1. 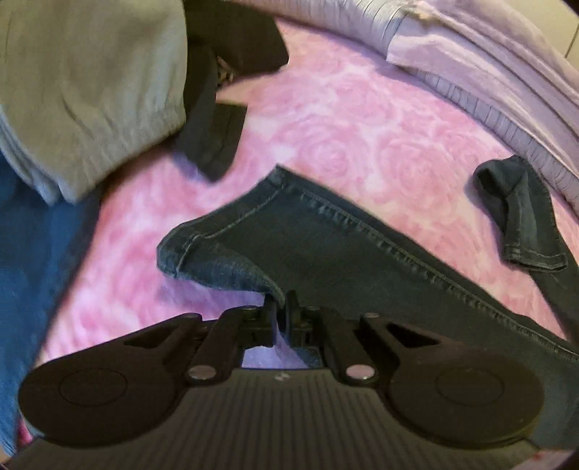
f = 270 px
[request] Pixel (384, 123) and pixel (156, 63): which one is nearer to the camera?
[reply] Pixel (156, 63).
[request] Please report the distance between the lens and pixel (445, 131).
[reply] Approx. 0.337 m.
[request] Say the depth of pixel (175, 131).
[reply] Approx. 0.229 m.
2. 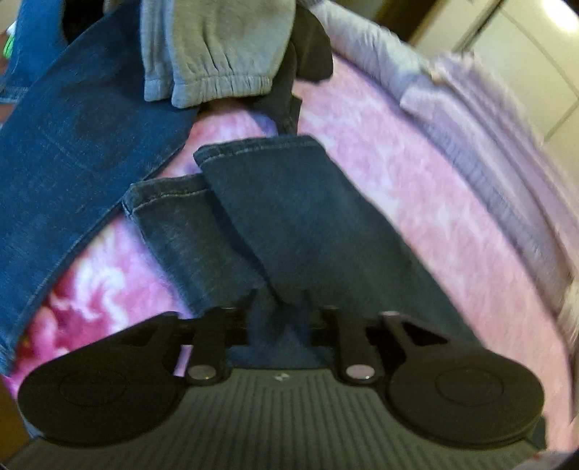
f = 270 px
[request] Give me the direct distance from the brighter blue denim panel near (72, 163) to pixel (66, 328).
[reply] Approx. 0.114 m.
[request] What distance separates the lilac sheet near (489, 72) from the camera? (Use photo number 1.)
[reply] Approx. 0.304 m.
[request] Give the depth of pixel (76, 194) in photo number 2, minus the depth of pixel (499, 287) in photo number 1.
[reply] -0.070 m.
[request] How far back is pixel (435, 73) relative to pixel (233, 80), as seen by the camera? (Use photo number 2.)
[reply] Approx. 0.234 m.
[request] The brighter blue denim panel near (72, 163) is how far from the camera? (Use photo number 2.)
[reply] Approx. 0.146 m.
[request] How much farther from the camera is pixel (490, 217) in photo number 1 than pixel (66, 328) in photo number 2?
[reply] 0.154 m.
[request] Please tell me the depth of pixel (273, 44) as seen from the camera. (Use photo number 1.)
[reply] Approx. 0.318 m.
